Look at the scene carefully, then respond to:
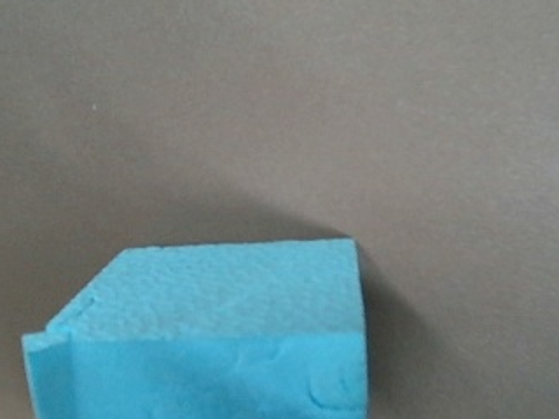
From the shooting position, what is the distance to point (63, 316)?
123 mm

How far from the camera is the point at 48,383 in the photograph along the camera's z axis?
4.45 inches

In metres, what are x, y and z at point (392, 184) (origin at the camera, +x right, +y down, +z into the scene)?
(0.027, -0.006, 0.162)

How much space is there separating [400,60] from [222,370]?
84 millimetres

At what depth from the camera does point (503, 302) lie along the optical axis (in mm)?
166

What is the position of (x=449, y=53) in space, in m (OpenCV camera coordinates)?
(0.038, -0.035, 0.154)

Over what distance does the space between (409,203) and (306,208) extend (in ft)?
0.080

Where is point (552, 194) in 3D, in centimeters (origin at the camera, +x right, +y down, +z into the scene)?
(6.3, -0.3, 15.9)

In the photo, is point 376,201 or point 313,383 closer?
point 313,383

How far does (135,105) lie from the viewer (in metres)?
0.163

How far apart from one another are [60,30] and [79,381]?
3.49 inches

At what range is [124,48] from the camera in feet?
0.526

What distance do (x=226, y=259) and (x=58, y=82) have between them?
60 mm

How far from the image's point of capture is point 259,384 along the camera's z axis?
4.33 inches

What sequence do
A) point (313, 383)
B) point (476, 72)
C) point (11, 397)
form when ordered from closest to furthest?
point (313, 383), point (476, 72), point (11, 397)

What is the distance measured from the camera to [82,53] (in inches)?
6.36

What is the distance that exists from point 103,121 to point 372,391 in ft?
0.316

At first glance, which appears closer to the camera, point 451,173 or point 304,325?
point 304,325

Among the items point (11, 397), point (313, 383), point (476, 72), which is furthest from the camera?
point (11, 397)

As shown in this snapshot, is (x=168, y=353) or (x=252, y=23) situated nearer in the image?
(x=168, y=353)

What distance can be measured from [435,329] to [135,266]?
0.075 m

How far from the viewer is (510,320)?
6.55 inches

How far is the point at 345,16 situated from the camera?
155mm
